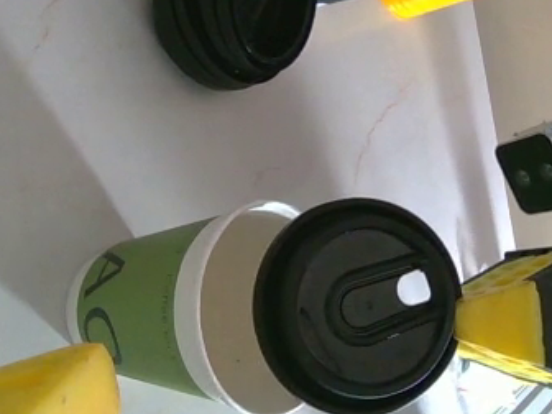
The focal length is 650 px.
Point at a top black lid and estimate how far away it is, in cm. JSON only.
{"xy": [355, 350], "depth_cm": 25.5}
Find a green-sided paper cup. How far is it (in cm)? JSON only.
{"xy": [163, 299], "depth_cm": 25.2}
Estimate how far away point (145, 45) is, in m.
0.373
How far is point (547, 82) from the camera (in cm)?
78.2
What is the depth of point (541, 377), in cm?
27.9
